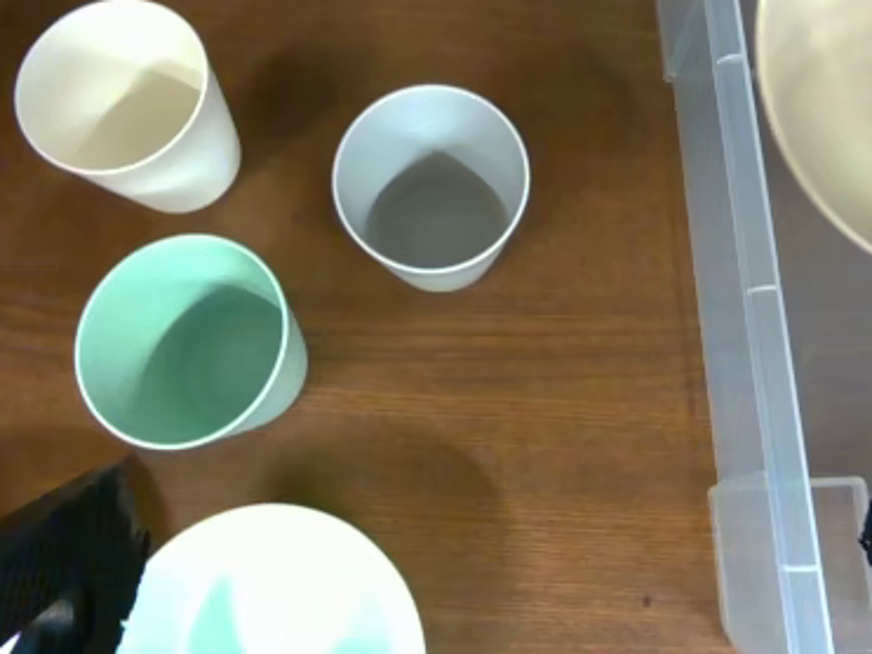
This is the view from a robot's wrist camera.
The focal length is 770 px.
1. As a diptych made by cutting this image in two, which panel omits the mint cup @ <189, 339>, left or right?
Right
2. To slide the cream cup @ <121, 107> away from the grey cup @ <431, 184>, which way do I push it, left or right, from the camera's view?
Left
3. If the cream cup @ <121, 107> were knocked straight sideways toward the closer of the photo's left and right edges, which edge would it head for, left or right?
Left
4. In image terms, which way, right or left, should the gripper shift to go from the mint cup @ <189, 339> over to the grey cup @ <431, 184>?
Right
